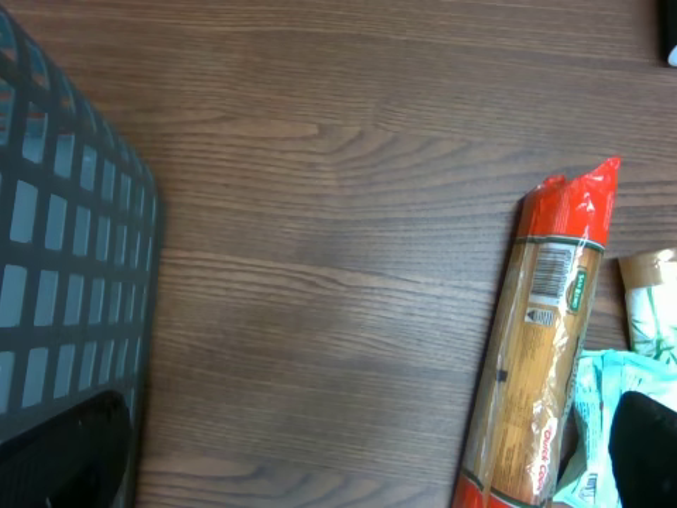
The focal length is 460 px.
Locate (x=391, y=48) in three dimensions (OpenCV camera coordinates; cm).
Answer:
(4.8, -18.3, 40.7)

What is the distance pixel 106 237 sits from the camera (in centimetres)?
27.6

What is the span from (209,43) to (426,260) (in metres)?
0.275

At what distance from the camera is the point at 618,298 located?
36.3 centimetres

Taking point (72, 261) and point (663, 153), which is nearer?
point (72, 261)

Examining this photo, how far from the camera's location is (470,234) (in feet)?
1.241

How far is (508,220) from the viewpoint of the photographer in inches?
14.89

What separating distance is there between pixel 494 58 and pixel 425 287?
0.703 ft

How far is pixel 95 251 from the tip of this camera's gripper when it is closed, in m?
0.222

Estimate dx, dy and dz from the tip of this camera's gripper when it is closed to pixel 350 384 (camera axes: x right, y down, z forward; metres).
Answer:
(0.006, 0.071, 0.272)

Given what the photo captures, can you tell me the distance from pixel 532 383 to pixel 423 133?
22.0 centimetres

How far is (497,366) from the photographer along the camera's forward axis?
0.331 metres

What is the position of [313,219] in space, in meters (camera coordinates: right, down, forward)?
(-0.020, -0.029, 0.389)

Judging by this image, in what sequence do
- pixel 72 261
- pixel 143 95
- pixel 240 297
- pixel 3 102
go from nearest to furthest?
1. pixel 3 102
2. pixel 72 261
3. pixel 240 297
4. pixel 143 95

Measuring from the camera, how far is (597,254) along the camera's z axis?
1.032 feet

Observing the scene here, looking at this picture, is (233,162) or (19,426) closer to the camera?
(19,426)

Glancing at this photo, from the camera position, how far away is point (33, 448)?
0.231 ft

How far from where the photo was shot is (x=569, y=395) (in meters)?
0.313

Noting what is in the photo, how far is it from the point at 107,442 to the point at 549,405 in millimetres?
293

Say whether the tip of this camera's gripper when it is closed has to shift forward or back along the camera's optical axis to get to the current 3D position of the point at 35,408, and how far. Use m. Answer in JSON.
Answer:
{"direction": "forward", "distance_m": 0.122}

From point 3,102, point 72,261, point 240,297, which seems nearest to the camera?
point 3,102

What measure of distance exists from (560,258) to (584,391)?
10.6cm

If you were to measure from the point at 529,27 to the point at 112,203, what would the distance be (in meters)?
0.374

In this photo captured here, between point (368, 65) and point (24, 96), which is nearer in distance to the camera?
point (24, 96)

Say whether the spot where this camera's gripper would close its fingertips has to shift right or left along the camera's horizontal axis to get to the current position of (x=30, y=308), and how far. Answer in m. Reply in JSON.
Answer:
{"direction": "left", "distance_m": 0.142}

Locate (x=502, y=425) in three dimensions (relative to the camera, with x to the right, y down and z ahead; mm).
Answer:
(116, 121, 315)

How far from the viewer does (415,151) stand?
392 millimetres
